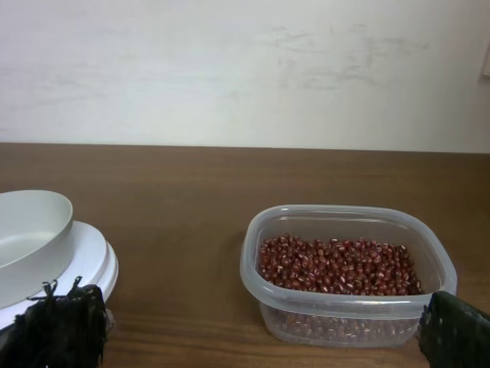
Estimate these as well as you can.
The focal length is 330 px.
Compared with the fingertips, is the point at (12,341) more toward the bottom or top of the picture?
bottom

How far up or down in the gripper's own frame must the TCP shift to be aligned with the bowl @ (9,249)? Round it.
down 0.11m

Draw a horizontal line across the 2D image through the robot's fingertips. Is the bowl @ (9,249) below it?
no

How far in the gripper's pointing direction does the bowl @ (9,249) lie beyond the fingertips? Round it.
0.18m

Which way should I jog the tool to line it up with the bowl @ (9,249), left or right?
left

